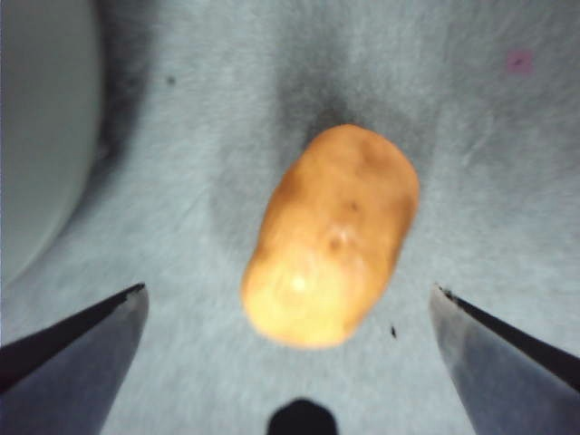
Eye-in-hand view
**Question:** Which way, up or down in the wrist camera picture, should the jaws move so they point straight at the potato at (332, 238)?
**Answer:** Camera frame says up.

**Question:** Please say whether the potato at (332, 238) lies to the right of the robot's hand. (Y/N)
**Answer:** Y.

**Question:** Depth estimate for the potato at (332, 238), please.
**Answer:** Maybe 0.147 meters.

